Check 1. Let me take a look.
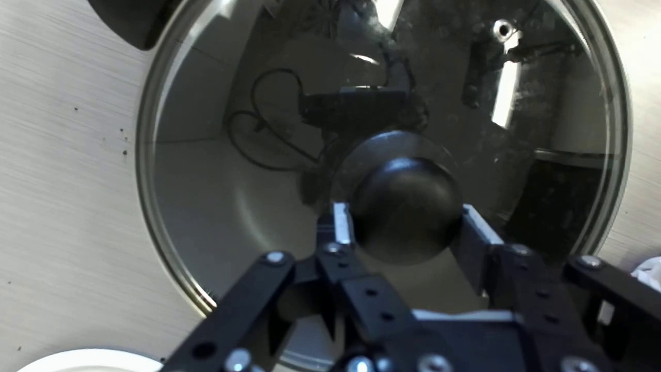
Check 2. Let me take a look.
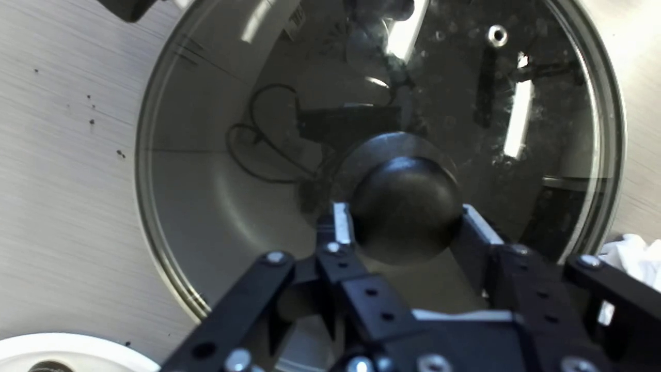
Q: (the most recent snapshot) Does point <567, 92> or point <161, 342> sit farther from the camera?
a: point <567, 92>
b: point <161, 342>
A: b: point <161, 342>
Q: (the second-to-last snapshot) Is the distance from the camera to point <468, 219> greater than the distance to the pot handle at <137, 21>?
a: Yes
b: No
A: b: No
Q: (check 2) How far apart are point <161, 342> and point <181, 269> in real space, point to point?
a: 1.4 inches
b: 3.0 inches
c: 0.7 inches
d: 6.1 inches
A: d: 6.1 inches
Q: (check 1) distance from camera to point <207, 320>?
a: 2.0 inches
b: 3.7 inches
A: b: 3.7 inches
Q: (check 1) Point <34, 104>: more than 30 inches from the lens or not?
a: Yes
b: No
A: b: No
